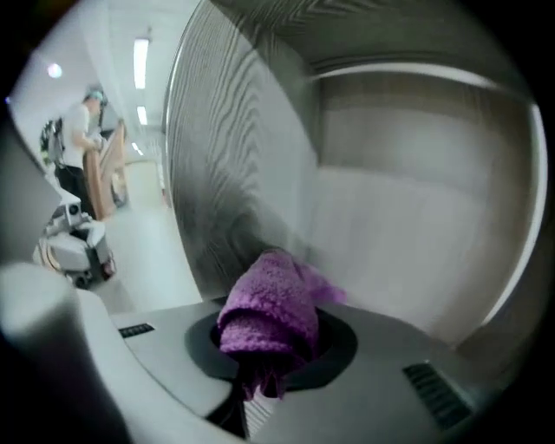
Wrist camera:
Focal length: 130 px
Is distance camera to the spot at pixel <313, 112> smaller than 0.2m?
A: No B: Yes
B

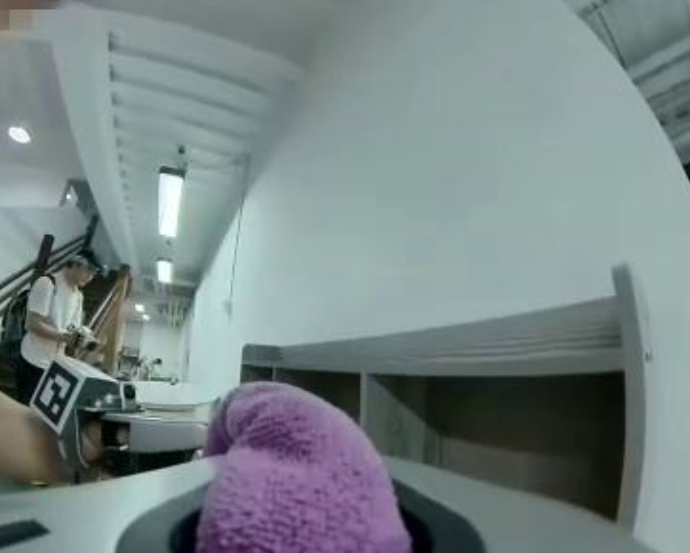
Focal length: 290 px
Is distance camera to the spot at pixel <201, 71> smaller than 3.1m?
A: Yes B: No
A

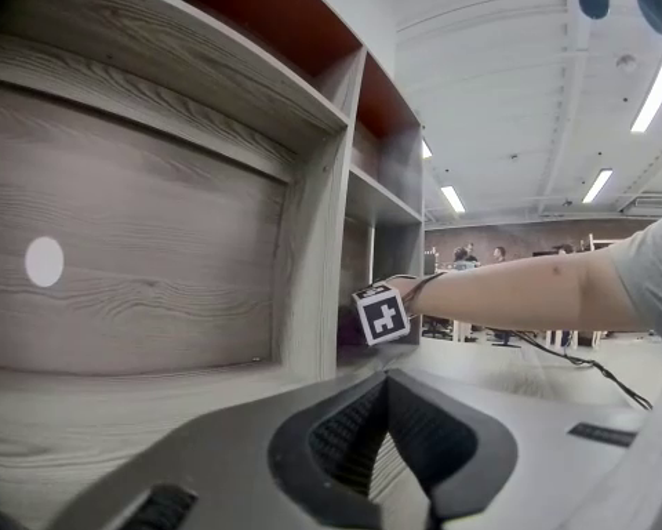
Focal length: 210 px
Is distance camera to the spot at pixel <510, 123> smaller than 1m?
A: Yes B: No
B

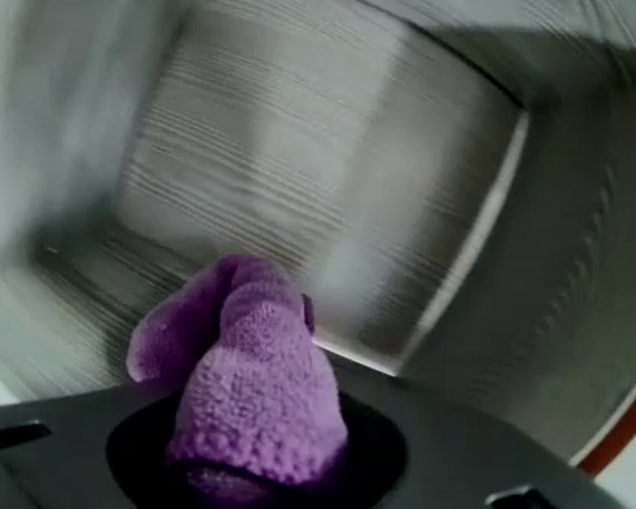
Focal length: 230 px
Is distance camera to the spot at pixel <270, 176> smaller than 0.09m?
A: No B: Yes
A

